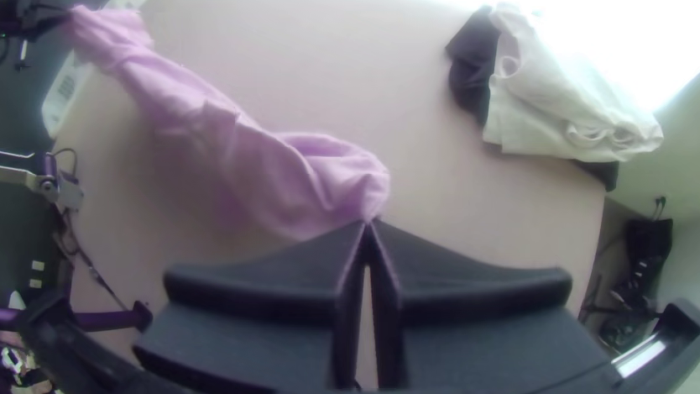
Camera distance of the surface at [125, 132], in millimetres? about 440 mm
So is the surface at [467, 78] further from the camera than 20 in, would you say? no
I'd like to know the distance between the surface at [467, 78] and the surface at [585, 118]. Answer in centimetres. about 18.2 cm
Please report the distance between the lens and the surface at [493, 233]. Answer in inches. about 13.3 in
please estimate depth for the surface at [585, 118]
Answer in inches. about 11.0 in
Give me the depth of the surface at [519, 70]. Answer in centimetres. about 27.8 cm
